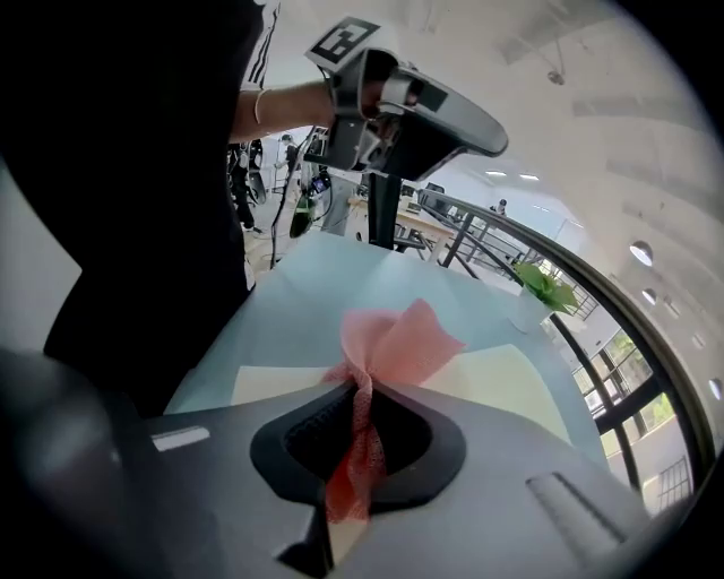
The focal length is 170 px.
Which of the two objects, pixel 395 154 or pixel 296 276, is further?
pixel 296 276

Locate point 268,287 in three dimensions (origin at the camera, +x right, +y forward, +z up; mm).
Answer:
(-139, 248, 9)

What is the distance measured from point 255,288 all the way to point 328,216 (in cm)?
102.8

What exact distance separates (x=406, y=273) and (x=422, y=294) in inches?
3.21

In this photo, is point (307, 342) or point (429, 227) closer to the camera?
point (307, 342)

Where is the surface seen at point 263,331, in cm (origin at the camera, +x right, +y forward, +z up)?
(-11.4, 18.7, -4.5)

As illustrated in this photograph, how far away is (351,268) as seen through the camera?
1.160ft

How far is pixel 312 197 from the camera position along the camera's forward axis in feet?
3.394

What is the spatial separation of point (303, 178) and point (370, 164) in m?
1.083

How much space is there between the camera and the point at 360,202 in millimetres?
1072

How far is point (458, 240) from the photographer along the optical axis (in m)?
1.244

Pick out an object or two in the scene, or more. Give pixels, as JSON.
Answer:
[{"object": "cloth", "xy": [398, 342]}]

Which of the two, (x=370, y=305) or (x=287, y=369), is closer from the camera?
(x=287, y=369)

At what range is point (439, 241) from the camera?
1.203 m

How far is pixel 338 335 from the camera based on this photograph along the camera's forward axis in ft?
0.701

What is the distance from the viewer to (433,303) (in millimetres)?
329

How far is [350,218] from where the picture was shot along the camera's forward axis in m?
1.141

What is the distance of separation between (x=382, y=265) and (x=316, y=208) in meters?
0.936
